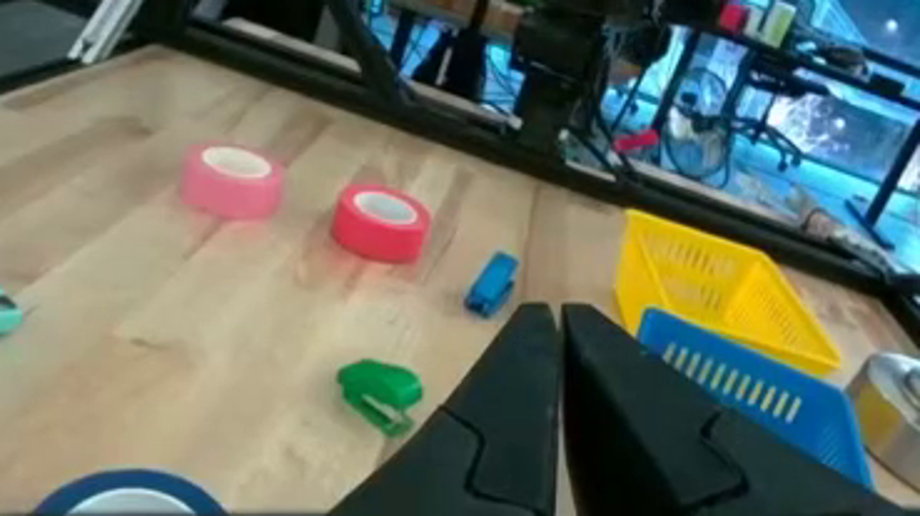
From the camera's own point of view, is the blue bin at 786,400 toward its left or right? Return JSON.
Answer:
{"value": "right"}
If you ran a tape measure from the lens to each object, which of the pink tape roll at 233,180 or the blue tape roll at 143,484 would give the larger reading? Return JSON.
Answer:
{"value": "the pink tape roll"}
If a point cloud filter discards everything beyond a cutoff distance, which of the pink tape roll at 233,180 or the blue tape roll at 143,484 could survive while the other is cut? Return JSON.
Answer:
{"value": "the blue tape roll"}
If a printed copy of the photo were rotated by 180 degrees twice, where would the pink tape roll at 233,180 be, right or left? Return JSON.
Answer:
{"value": "left"}
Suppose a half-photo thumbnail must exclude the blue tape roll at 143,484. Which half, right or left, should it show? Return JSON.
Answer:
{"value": "right"}
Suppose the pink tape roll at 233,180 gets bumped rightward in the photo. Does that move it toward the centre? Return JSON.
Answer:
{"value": "yes"}
